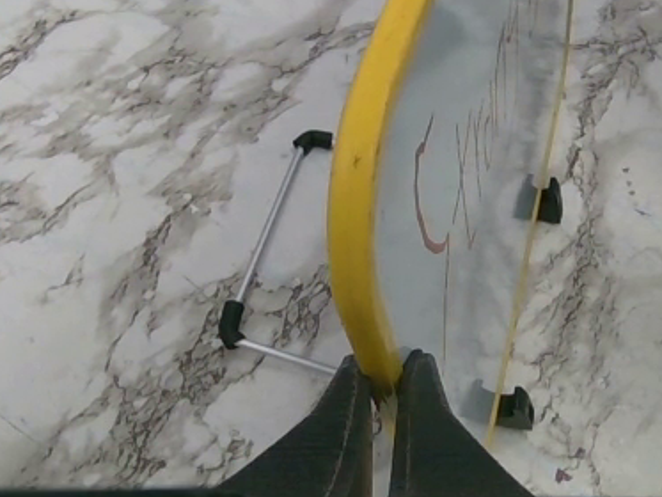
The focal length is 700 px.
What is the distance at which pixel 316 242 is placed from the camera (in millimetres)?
411

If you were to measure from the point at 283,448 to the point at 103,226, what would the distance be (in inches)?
13.24

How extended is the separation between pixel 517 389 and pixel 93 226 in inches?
9.80

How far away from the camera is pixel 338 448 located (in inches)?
3.65

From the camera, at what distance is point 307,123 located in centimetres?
45.8

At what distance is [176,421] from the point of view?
0.353 metres

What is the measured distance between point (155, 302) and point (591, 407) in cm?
24.7

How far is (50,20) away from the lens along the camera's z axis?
0.483m

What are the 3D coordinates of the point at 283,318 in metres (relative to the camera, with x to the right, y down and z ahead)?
(-0.025, 0.039, 0.385)

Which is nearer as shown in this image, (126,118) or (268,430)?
(268,430)

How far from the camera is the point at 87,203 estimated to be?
16.29 inches

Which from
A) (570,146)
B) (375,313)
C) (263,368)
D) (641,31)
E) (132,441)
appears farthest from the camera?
(641,31)

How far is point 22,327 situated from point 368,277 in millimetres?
315

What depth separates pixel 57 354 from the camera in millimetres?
366

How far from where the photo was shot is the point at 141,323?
378 mm

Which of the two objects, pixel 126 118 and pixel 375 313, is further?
pixel 126 118

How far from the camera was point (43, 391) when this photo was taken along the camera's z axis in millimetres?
356

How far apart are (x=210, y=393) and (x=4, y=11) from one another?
11.62 inches

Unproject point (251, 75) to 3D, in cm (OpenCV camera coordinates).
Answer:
(-5.1, -11.3, 47.4)

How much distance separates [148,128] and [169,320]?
130mm

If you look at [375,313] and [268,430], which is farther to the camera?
[268,430]

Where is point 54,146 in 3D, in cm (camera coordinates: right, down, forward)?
(-15.9, -5.9, 43.1)

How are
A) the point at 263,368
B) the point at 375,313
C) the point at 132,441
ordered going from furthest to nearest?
the point at 263,368
the point at 132,441
the point at 375,313
